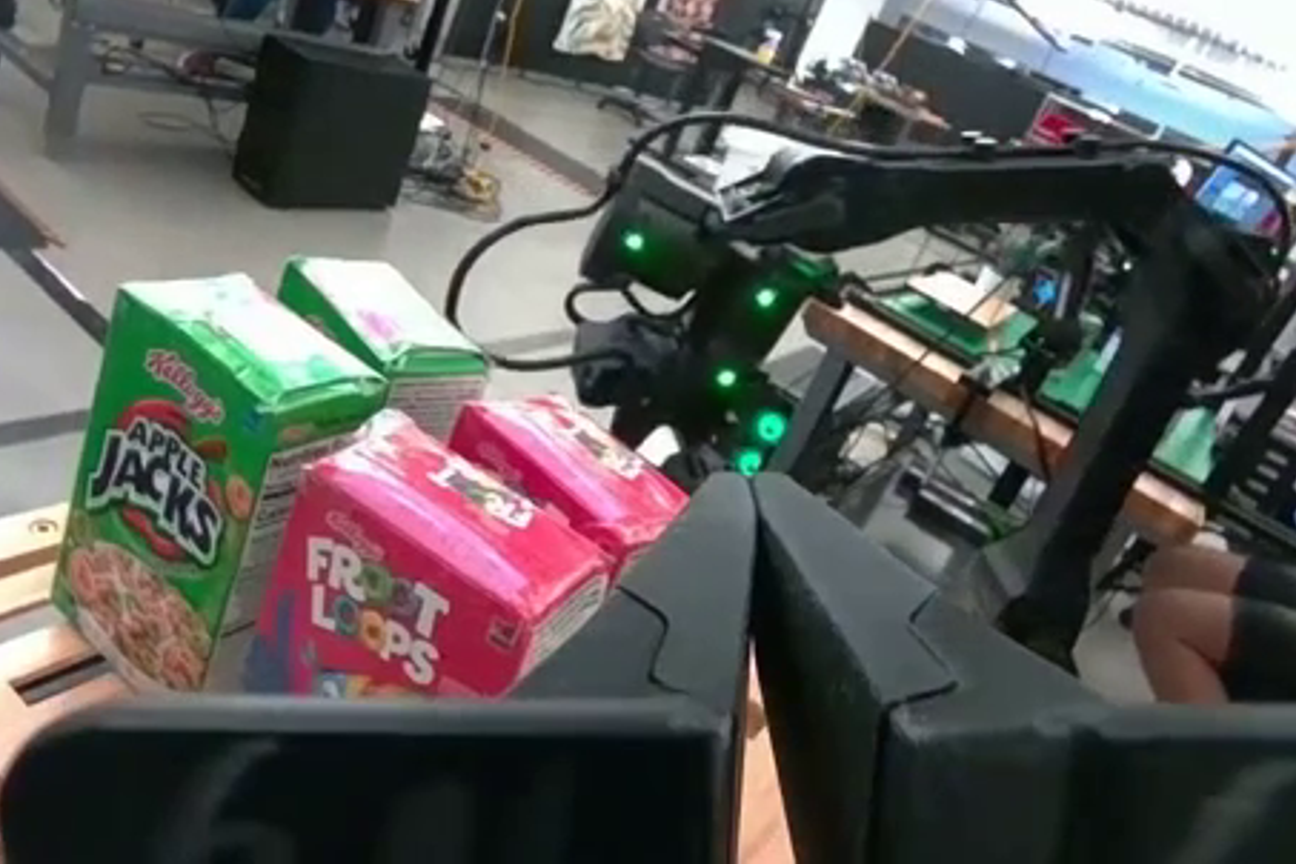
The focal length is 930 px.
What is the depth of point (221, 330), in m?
0.26
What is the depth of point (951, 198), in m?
0.53
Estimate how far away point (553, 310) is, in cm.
351.9
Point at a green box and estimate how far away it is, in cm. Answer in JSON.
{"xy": [238, 396], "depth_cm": 25.0}
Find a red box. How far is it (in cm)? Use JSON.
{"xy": [530, 439], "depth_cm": 27.8}
